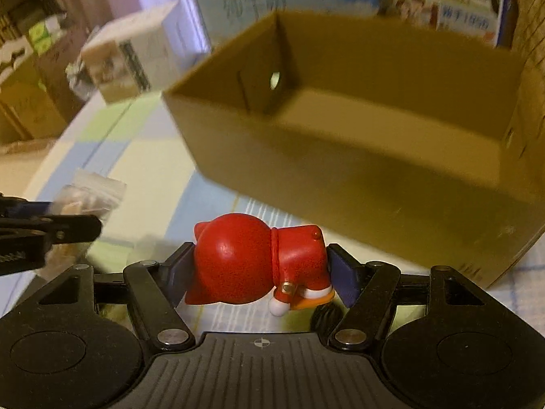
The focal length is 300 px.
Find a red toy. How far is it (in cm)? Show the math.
Pixel: (242, 257)
Opposite edges: (194, 256), (328, 273)
Span in pixels = sqrt((328 - 194)^2 + (273 - 256)^2) = 135 px
True span: about 5.7 cm
Distance = focal length * true span / span in pixels = 300 * 5.7 / 135 = 12.7 cm
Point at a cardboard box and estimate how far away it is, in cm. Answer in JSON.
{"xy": [407, 140], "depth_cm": 34.4}
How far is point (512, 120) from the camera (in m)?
0.264
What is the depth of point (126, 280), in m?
0.082
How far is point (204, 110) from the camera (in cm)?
24.7
